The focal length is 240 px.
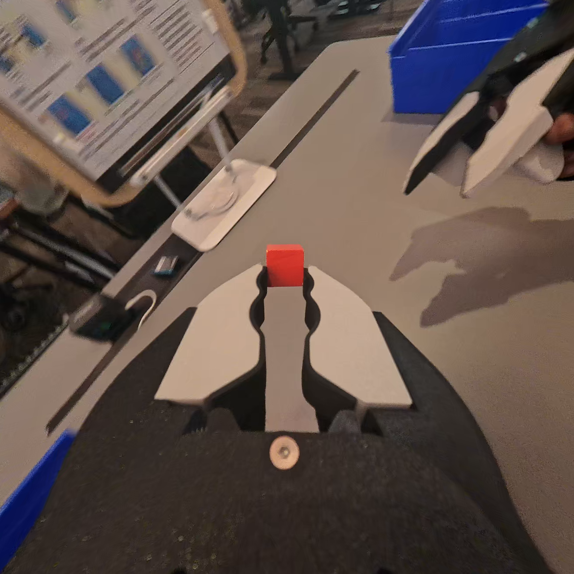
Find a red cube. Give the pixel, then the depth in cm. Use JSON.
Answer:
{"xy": [285, 265], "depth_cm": 12.7}

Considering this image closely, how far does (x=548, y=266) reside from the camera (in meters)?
0.267

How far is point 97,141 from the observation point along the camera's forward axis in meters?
0.310

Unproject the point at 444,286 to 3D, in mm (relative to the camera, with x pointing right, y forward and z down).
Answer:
(193, 294, 0)

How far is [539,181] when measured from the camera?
0.168 meters

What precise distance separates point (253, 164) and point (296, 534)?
600 millimetres

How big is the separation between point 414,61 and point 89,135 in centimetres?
48.3

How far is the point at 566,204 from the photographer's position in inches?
11.44

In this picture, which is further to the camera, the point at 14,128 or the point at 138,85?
the point at 138,85

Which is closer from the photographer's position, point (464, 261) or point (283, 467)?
point (283, 467)

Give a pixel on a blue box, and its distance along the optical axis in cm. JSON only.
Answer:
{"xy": [441, 62], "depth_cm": 36.0}

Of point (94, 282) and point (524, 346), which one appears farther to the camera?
point (94, 282)

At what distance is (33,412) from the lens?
43.1 cm

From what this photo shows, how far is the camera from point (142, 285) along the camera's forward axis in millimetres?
488

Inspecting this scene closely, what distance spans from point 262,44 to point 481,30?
10.401 ft

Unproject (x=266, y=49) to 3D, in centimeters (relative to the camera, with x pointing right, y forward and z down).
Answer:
(-22.2, 256.9, -253.7)

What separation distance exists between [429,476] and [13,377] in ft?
8.249

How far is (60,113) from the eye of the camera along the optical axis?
282mm

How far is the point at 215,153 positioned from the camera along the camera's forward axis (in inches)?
83.70

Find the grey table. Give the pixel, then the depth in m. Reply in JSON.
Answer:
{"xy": [357, 198], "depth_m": 0.403}
